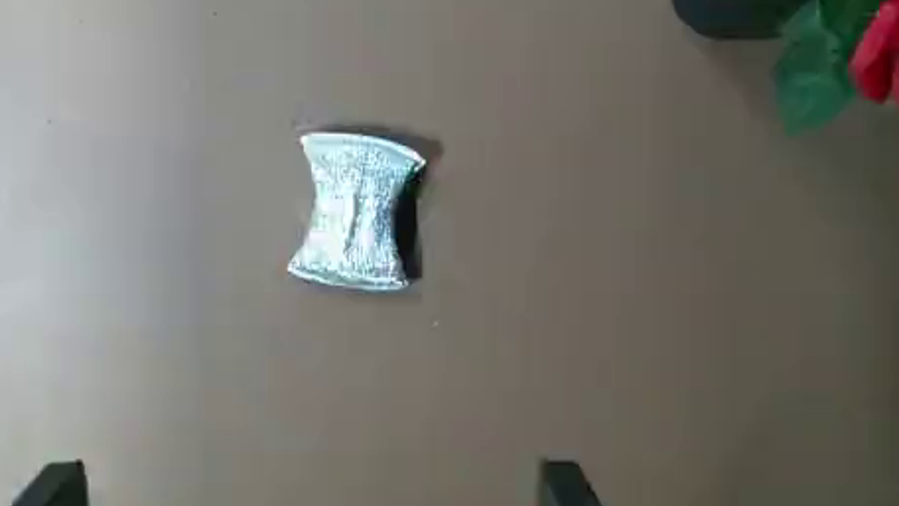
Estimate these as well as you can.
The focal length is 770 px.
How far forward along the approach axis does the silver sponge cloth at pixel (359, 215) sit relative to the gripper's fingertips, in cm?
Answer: Looks like 43.5 cm.
